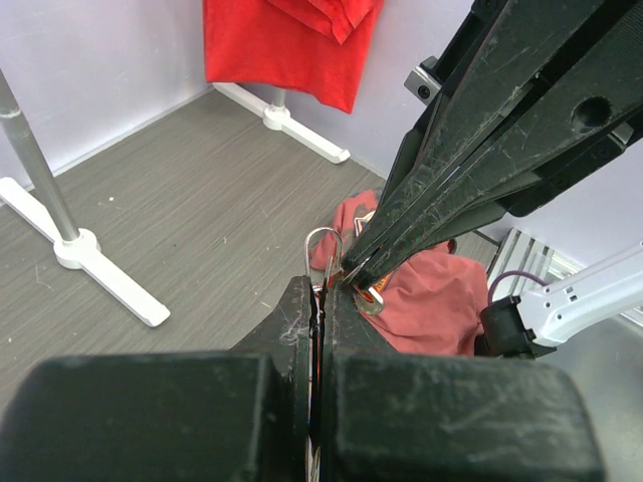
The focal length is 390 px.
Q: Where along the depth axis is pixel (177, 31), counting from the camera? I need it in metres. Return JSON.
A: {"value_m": 0.756}
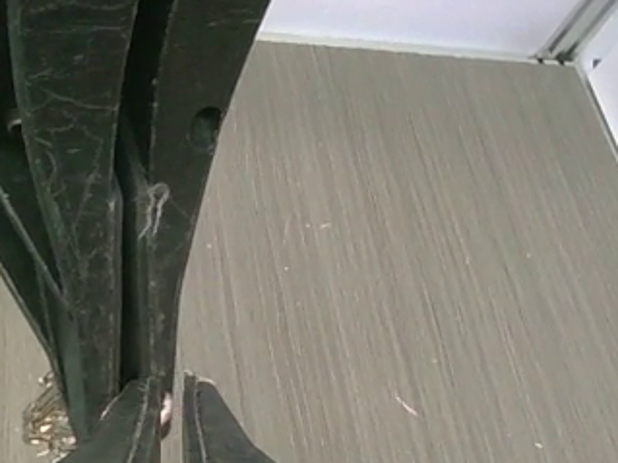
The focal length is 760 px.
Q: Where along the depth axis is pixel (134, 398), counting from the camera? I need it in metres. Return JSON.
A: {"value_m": 0.125}
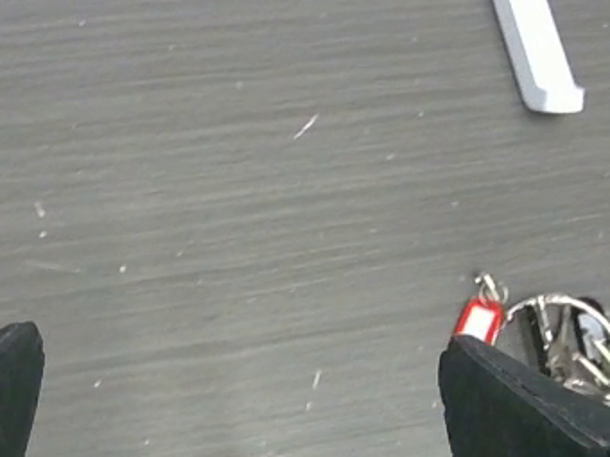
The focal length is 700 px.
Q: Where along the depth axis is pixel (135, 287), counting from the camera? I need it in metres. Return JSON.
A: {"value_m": 0.430}
